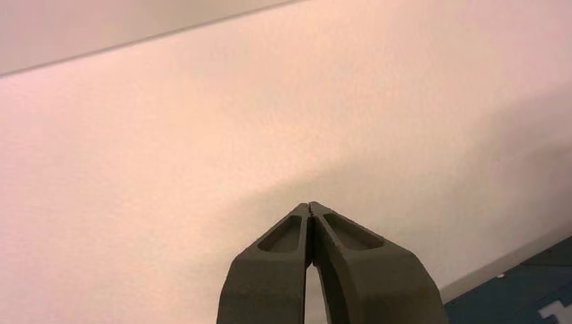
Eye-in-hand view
Looking at this photo, what's the depth of point 385,218, in cm? Round it. 29
What depth does the camera see point 369,307 at, in cm? Round it. 7
What's the z-distance of point 140,246 from the camera, in cm? Round it. 28
distance camera point 22,269
(in cm) Round it. 27
Determine the distance from point 385,211 to point 140,246. (in cm) Round it. 23
Depth of point 87,16 from the viewer, in cm? Round it. 30
